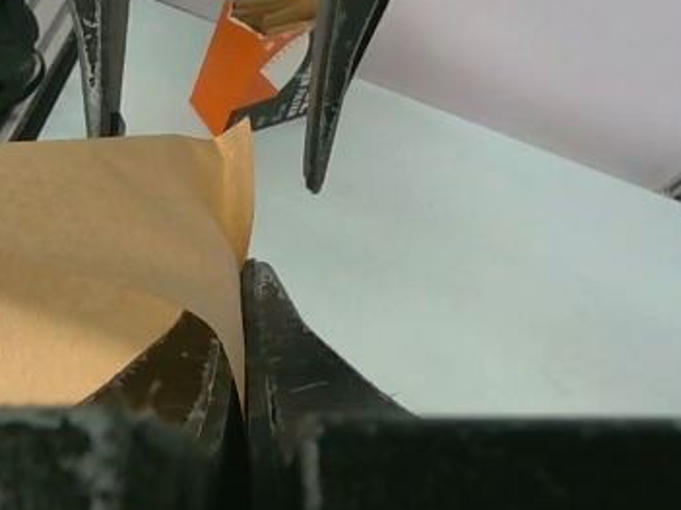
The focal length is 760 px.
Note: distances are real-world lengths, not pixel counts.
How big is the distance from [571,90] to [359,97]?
0.822 ft

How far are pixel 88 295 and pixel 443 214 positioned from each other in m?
0.624

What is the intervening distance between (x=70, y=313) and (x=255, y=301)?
0.050m

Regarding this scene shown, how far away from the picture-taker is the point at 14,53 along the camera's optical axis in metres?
0.502

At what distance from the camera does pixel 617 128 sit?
912mm

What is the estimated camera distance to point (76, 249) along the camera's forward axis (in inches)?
5.11

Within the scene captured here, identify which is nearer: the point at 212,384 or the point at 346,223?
the point at 212,384

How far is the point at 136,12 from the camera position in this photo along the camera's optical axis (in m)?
0.737

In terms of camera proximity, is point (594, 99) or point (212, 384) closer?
point (212, 384)

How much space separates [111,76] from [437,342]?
1.634 feet

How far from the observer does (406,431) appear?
0.116ft

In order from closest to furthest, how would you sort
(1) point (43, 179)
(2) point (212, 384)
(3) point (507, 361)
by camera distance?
(2) point (212, 384), (1) point (43, 179), (3) point (507, 361)

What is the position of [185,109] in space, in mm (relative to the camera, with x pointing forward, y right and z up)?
(692, -145, 136)

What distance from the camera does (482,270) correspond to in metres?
0.732

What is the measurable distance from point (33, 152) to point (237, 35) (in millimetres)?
498

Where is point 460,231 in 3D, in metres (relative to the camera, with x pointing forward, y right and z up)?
(0.749, 0.113, 0.024)

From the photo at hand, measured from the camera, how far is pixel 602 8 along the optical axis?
0.789 metres

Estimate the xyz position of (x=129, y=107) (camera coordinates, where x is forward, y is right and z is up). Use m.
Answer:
(0.667, -0.192, 0.134)

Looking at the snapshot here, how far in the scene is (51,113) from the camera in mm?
631

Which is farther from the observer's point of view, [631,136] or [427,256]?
[631,136]

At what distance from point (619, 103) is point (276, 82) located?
430 mm

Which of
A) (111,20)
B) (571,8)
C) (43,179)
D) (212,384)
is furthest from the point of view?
(571,8)

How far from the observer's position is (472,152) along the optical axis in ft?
2.697
